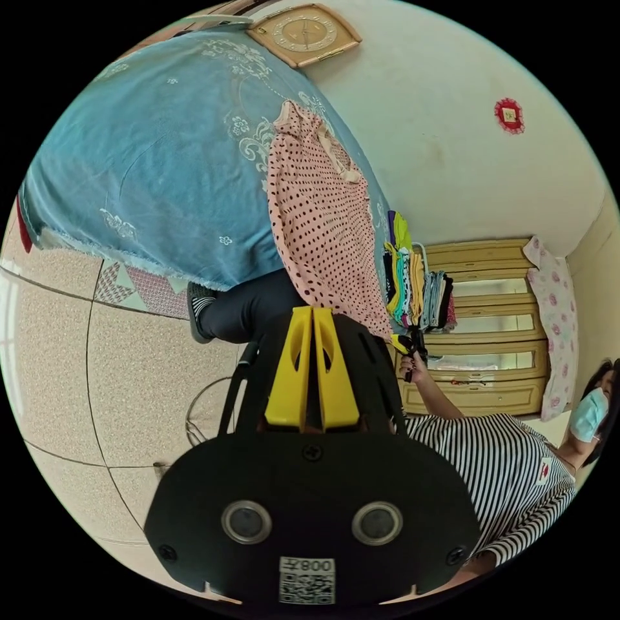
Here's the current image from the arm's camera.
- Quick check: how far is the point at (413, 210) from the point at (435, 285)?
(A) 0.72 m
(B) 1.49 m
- (A)
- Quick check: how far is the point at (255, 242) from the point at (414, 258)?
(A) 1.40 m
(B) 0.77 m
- (B)
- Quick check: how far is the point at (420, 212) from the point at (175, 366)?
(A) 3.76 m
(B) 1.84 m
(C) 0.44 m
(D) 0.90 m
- (B)
